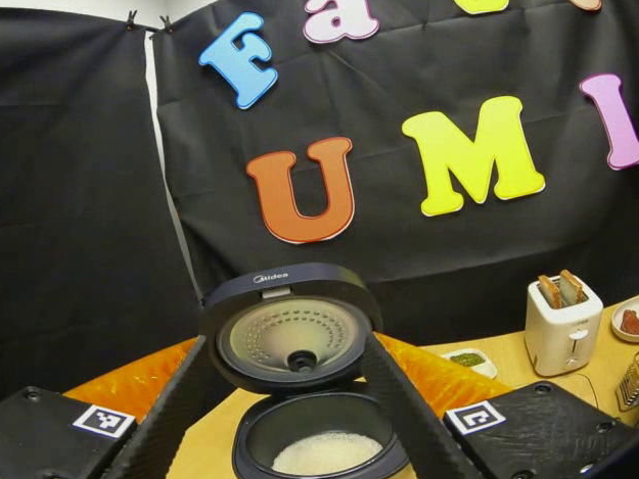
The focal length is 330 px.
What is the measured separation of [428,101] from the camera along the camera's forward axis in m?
0.737

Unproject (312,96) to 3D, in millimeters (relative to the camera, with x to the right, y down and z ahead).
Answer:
(-15, -456, 841)

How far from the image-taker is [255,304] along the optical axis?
336mm

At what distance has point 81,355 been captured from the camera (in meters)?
0.652

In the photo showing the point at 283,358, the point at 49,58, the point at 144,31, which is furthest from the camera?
the point at 144,31

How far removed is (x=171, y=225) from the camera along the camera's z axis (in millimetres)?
978

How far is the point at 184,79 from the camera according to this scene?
3.055ft

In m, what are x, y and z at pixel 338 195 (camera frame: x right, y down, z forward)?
(0.053, -0.131, 0.861)

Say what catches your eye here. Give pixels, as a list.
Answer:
- rice cooker (318, 462)

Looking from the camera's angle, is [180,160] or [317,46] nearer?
[317,46]

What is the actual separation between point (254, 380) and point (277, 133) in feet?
2.470

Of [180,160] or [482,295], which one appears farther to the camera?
[180,160]

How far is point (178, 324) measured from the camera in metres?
0.948

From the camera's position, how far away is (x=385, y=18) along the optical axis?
718 mm

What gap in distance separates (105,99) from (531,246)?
1.313m

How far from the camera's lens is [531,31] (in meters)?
0.579

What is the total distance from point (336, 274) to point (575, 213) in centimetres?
73.5

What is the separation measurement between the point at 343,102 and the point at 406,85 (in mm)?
185
